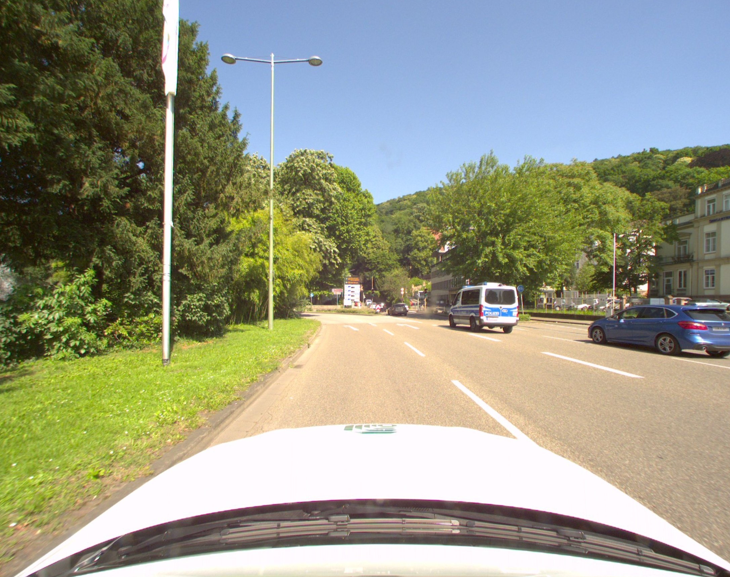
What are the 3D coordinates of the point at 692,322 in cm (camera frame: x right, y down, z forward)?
(933, 95, 920)

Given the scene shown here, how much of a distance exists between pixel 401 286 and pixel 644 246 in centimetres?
3708

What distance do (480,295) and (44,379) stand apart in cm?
1522

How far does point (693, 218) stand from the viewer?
138 ft

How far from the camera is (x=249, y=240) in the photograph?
1446cm

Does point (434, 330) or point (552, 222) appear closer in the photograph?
point (434, 330)

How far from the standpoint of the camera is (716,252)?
1459 inches

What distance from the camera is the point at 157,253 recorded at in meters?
8.69

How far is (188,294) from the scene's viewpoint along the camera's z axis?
1007 centimetres

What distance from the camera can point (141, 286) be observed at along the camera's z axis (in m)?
8.99

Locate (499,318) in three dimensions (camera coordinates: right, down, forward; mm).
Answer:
(6238, 1409, 15083)

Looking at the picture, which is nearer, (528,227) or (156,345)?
(156,345)

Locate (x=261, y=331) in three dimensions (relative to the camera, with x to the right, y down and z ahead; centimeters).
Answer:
(-445, 184, 1389)

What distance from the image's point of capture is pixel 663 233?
41568mm

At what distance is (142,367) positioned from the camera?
6.55m

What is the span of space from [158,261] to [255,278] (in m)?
7.60

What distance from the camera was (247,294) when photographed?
16.4 metres

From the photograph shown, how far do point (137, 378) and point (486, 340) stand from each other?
10812mm

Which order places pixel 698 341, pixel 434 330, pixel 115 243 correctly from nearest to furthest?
pixel 115 243 → pixel 698 341 → pixel 434 330

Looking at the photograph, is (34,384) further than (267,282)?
No

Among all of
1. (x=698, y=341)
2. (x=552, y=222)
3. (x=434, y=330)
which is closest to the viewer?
(x=698, y=341)

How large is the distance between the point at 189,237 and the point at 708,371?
1358cm

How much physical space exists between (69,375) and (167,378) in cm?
222
